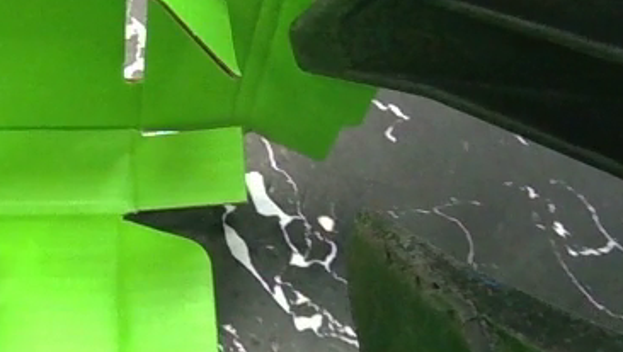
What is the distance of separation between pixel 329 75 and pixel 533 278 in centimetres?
11.1

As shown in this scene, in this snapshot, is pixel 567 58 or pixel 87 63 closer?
pixel 567 58

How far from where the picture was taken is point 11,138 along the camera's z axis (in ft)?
0.586

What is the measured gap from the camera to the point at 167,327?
0.173 metres

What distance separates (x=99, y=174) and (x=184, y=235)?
0.099ft

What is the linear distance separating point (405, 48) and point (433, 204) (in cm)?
9.5

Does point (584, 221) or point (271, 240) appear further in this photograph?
point (584, 221)

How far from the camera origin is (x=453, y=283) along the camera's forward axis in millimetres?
109

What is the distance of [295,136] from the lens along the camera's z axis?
185 millimetres

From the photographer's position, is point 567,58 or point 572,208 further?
point 572,208

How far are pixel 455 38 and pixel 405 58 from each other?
0.036ft

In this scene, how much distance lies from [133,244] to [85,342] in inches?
1.05

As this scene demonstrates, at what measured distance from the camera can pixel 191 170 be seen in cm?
18.4

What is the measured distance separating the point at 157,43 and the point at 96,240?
0.177 ft

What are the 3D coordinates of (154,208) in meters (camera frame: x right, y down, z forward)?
(-0.040, 0.008, 0.183)

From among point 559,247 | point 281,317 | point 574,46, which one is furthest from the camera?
point 559,247

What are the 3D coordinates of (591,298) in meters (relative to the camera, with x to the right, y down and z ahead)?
(0.080, 0.035, 0.234)

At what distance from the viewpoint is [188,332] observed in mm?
174

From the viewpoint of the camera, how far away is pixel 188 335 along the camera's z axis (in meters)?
0.173

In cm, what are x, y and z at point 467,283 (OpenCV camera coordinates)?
(2.1, 1.5, 11.0)

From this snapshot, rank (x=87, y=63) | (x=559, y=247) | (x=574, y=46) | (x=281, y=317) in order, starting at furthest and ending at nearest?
(x=559, y=247), (x=281, y=317), (x=87, y=63), (x=574, y=46)

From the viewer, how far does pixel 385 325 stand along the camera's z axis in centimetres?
12.8

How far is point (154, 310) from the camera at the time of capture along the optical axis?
0.175 meters
